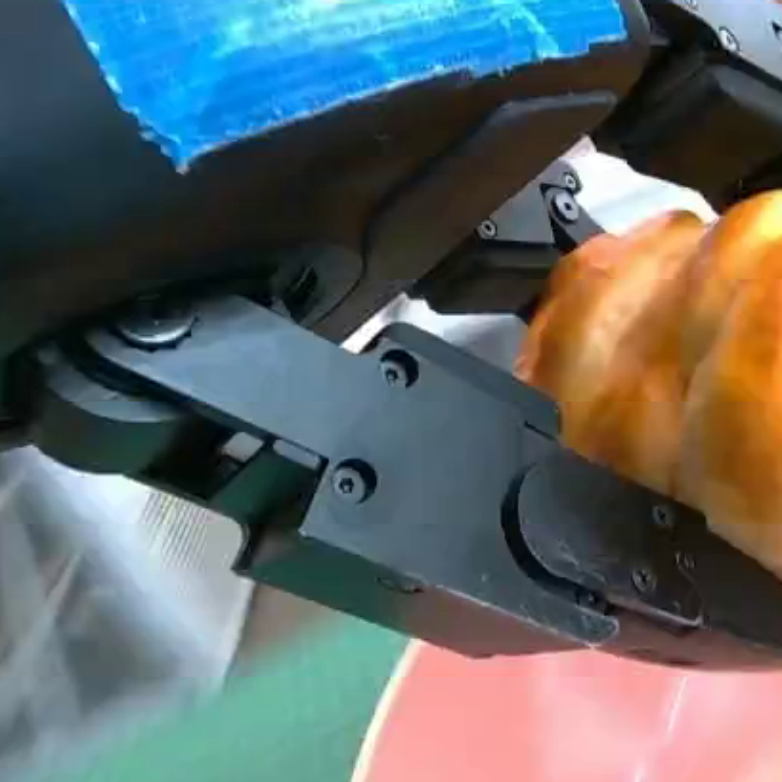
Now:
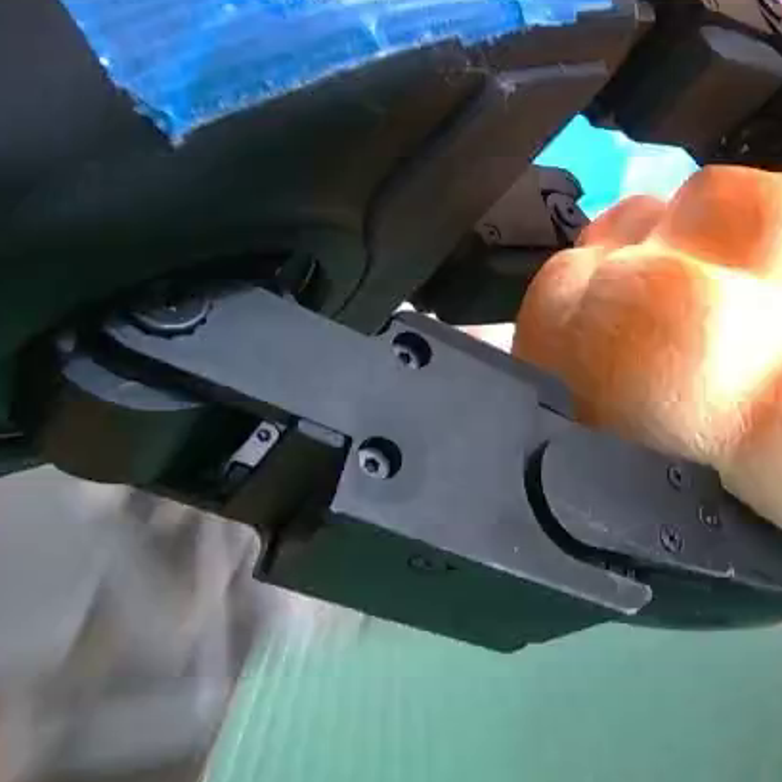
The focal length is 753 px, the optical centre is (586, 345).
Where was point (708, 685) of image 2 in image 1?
out of view
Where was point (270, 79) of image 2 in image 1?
moved
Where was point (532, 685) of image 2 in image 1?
out of view
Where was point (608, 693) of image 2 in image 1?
out of view
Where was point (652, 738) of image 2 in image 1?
out of view
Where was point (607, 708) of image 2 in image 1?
out of view
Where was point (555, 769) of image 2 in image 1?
out of view
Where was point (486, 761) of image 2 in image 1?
out of view
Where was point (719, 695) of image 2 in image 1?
out of view
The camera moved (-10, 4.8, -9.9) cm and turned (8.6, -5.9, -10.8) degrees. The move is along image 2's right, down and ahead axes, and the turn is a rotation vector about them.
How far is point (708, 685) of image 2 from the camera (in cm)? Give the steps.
In image 1: out of view, so can't triangulate
Depth by eye ≈ 30.8 cm
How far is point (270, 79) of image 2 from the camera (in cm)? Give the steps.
In image 1: it moved, so can't triangulate
Depth by eye ≈ 5.5 cm
